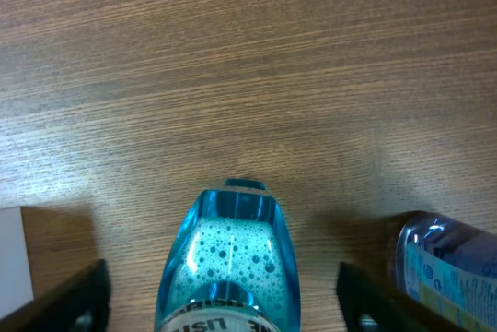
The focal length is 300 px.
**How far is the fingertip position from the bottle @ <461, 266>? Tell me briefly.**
Something like 0.116 m.

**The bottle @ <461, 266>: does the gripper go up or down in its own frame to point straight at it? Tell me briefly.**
The gripper should go down.

